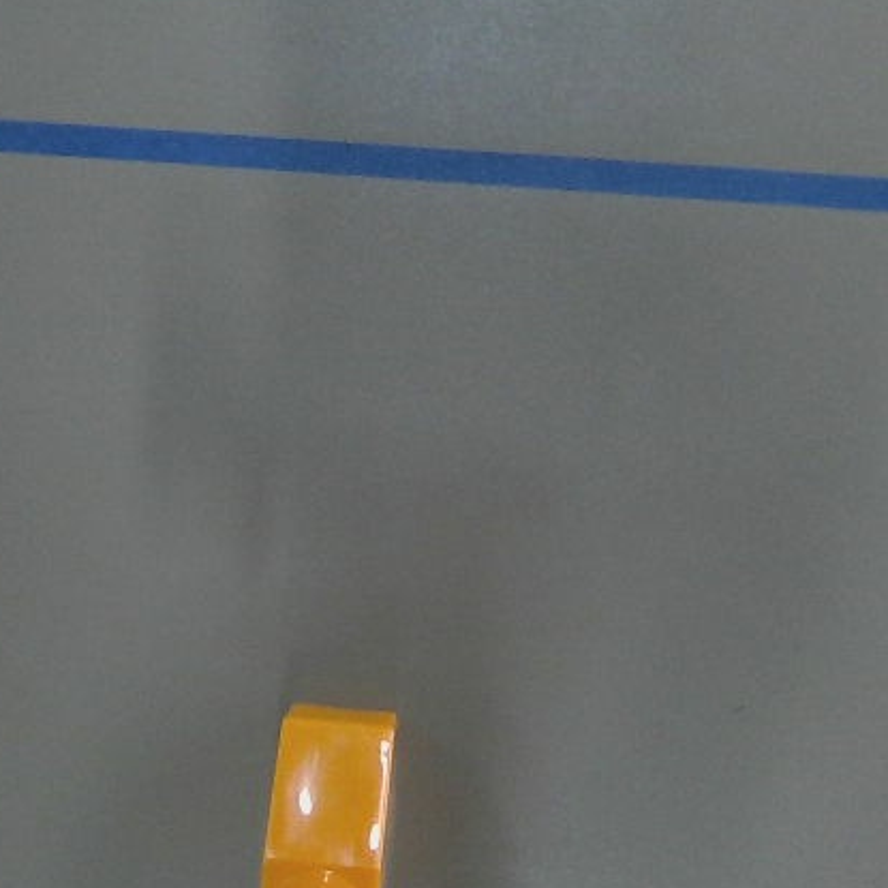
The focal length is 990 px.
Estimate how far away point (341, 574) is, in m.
0.295
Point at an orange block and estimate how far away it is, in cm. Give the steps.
Location: (328, 809)
Edge pixels: (267, 833), (384, 843)
Apparent size = sqrt((384 - 267)^2 + (843 - 833)^2) = 117 px
Real size: about 3.1 cm
Distance = focal length * real size / apparent size = 990 * 3.1 / 117 = 26.2 cm
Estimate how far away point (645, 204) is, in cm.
29.4
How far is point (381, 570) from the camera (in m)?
0.295
